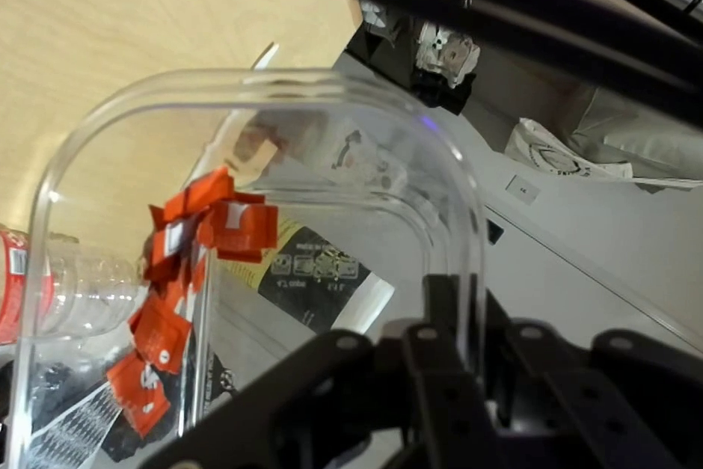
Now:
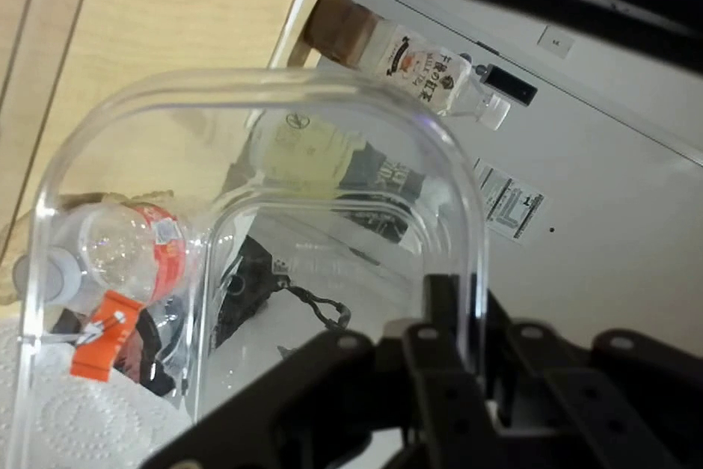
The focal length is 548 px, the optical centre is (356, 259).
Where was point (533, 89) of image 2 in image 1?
[500, 229]
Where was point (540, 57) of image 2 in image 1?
[507, 201]
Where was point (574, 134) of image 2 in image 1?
[537, 276]
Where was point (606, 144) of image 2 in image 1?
[566, 289]
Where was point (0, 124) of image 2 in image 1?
out of view
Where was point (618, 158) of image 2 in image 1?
[578, 304]
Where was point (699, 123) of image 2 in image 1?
[654, 280]
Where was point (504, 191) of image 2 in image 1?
hidden
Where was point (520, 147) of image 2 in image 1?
[485, 282]
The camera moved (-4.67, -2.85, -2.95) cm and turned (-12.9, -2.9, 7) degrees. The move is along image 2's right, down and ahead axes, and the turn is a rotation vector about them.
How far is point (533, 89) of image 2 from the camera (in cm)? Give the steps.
Same point in image 1: (500, 229)
Lens distortion: small
Without the rotation = (500, 229) rotated by (12.9, 2.9, -7) degrees = (524, 80)
Parallax in x = 524 - 533 = -9 px, too small to triangulate
Estimated depth ≈ 219.1 cm
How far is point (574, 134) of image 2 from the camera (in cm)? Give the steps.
Same point in image 1: (537, 276)
Lens distortion: small
Without the rotation = (537, 276) rotated by (12.9, 2.9, -7) degrees = (566, 126)
Parallax in x = 566 - 574 = -8 px, too small to triangulate
Estimated depth ≈ 224.4 cm
